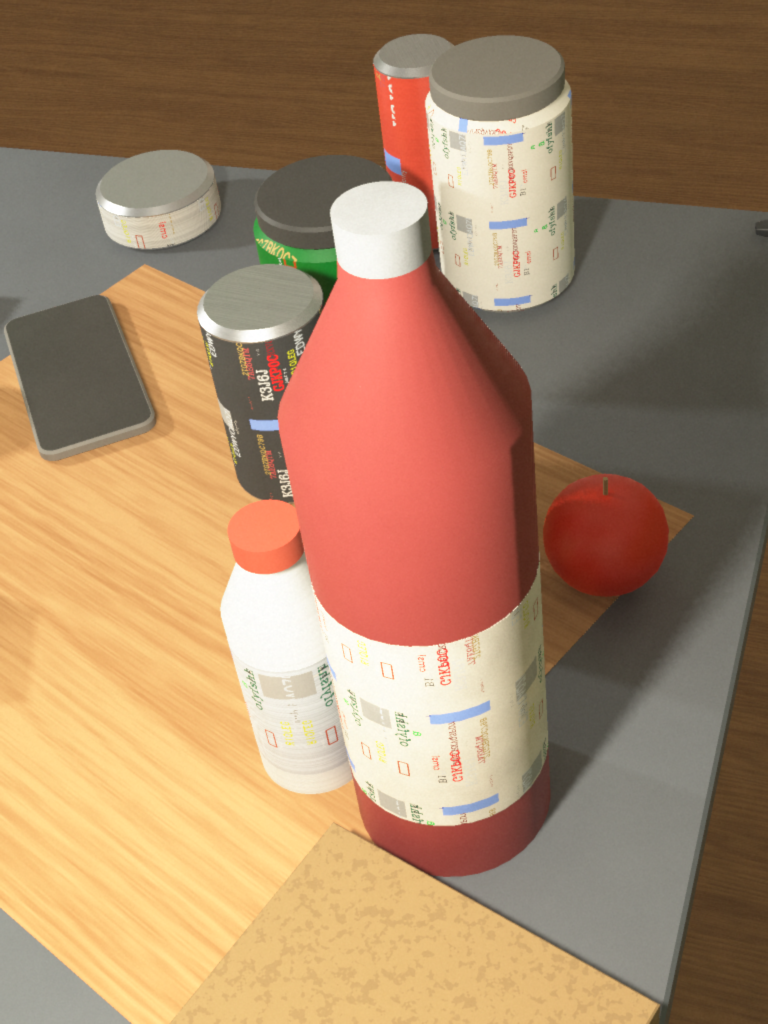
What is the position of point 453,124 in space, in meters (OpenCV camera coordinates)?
(0.040, -0.224, 0.824)

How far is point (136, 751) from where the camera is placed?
690 mm

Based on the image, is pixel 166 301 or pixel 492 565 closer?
pixel 492 565

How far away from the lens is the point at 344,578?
50.2cm

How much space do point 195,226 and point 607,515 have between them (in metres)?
0.440

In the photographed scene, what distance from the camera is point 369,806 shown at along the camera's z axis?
616mm

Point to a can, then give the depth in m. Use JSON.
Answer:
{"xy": [257, 363], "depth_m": 0.728}

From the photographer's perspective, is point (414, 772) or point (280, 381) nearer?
point (414, 772)

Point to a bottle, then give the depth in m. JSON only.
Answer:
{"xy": [282, 651], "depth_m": 0.590}

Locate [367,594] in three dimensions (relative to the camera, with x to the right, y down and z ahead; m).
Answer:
(-0.006, 0.029, 0.501)

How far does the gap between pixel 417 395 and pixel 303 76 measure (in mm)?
2428

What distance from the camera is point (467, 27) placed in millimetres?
2811

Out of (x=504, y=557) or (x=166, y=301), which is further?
(x=166, y=301)

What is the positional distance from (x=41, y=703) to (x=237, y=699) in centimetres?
10.1

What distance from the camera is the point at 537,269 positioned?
883 mm

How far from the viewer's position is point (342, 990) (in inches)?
22.17

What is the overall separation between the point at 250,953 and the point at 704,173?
199.9 centimetres

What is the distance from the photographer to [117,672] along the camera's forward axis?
0.728 m

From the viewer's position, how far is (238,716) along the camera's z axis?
0.699m
